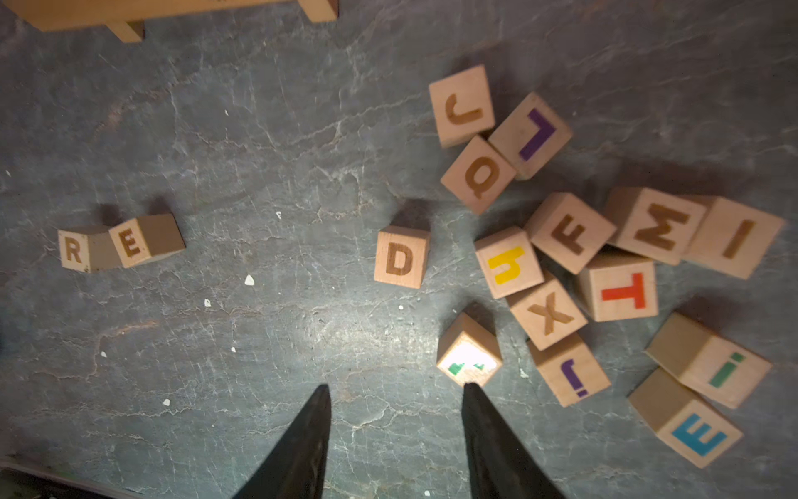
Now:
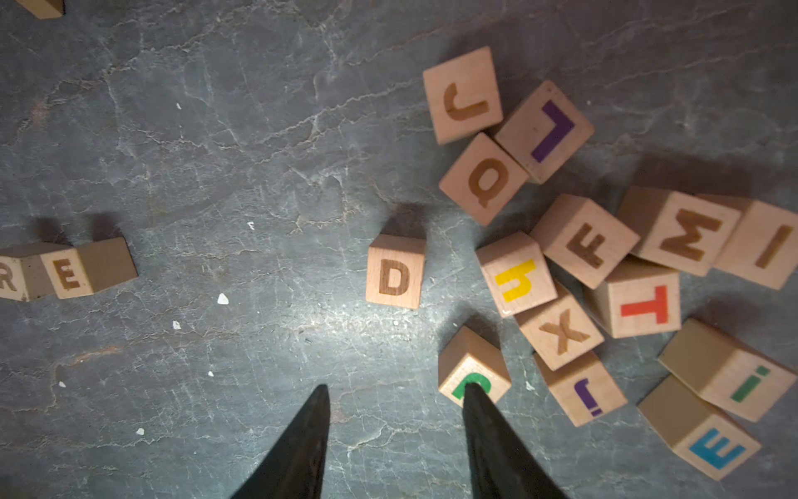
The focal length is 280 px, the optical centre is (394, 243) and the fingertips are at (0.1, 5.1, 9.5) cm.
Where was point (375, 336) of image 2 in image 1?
[382, 319]
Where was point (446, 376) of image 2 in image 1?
[444, 353]
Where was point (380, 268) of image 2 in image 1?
[387, 250]
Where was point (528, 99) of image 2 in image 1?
[516, 108]
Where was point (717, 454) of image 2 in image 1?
[699, 441]
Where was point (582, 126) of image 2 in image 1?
[563, 130]
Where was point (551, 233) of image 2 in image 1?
[538, 224]
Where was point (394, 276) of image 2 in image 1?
[399, 258]
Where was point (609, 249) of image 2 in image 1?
[589, 238]
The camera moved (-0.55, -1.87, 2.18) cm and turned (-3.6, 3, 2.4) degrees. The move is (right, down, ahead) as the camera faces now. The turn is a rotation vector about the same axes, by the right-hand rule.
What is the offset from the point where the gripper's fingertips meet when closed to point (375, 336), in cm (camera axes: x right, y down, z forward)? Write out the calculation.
Same point in image 1: (382, 319)
Lens distortion: small
Without the rotation = (382, 319) rotated by (3.6, -3, -2.4) degrees = (370, 301)
Shift in y = 301 - 336 = -35 px
Pixels from centre = 301 - 243 = 58 px
Depth = (focal length * move down - pixels from centre * move ahead) / shift = (280 * (-1.87) - 58 * 2.18) / (-35) = (-523.6 - 126.44) / (-35) = -650.04 / (-35) = 18.6 cm
Right of the camera: about -1.2 cm
Down from the camera: about 5.7 cm
Offset = (right, down, depth) - fingertips = (-1.2, 5.7, 18.6) - (0.1, 5.1, 9.5) = (-1.3, 0.6, 9.1) cm
Between the fingers? no
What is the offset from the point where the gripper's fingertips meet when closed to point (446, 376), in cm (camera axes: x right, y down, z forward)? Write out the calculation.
Same point in image 1: (444, 353)
Lens distortion: small
Without the rotation = (444, 353) rotated by (3.6, -3, -2.4) degrees = (432, 331)
Shift in y = 331 - 376 = -45 px
Pixels from centre = 331 - 243 = 88 px
Depth = (focal length * move down - pixels from centre * move ahead) / shift = (280 * (-1.87) - 88 * 2.18) / (-45) = (-523.6 - 191.84) / (-45) = -715.44 / (-45) = 15.9 cm
Right of the camera: about 2.9 cm
Down from the camera: about 7.0 cm
Offset = (right, down, depth) - fingertips = (2.9, 7.0, 15.9) - (0.1, 5.1, 9.5) = (2.8, 1.9, 6.4) cm
Between the fingers? no
